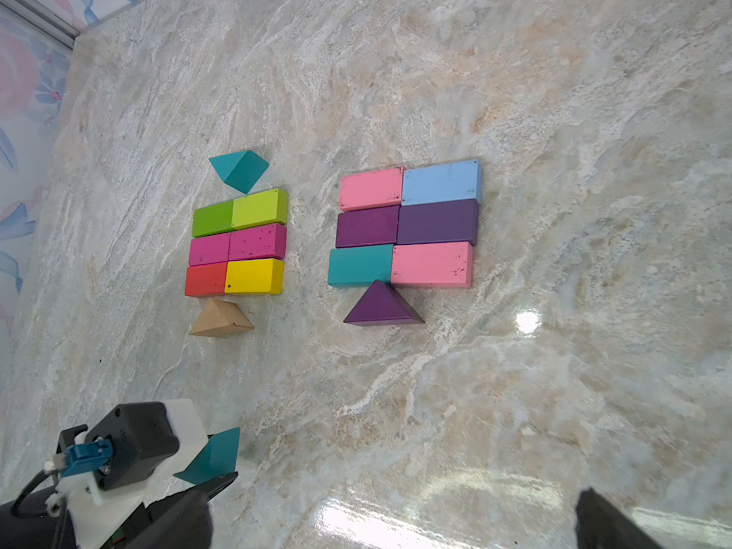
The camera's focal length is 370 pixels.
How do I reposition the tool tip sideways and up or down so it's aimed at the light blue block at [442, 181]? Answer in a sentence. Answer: To point right at the light blue block at [442, 181], I need to shift 3.1 centimeters right and 3.5 centimeters up.
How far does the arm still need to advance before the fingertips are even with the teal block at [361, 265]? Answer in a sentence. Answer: Only counting the approach direction, the teal block at [361, 265] is forward of the fingertip plane by 22.5 centimeters.
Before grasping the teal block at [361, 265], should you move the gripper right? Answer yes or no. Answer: No.
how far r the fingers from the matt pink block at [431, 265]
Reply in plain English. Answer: Straight-line range from the fingertips to the matt pink block at [431, 265]: 20.2 centimeters.
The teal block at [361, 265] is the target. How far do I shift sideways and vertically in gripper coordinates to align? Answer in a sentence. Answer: The in-plane displacement from the gripper axis to the teal block at [361, 265] amounts to 3.4 centimeters left and 2.7 centimeters down.
